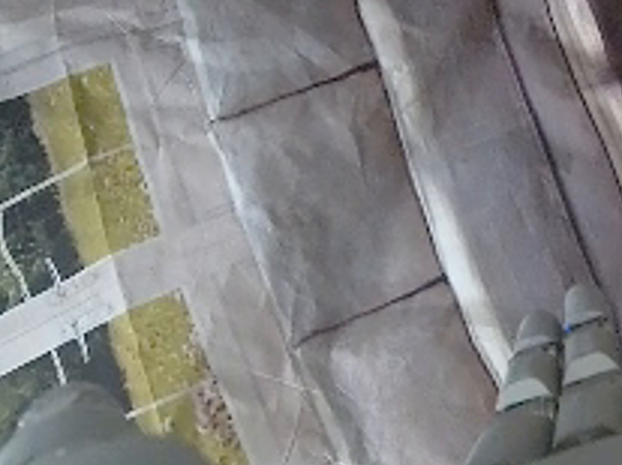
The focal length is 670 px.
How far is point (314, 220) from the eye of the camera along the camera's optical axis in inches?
23.22

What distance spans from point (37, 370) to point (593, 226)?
46.8cm

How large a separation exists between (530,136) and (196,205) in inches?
10.99

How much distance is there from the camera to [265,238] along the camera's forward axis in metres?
0.58

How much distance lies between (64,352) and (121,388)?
63 mm

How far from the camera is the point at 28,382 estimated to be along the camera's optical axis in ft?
2.08

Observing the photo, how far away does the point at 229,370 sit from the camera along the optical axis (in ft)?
1.89

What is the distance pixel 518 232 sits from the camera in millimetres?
553

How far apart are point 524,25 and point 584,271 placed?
211mm

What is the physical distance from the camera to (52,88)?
0.65 m

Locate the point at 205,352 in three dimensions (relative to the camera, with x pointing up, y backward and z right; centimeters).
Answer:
(-8.9, -57.5, -7.5)

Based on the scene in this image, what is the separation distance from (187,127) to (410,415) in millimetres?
284

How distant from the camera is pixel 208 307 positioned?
578mm

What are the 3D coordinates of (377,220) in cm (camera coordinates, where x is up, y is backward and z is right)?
(0.9, -59.6, 6.1)

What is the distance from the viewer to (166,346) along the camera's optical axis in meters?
0.58

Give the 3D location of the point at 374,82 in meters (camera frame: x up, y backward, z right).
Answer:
(0.117, -0.595, 0.059)

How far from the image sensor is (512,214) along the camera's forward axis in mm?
556

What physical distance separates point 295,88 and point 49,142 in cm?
19.8
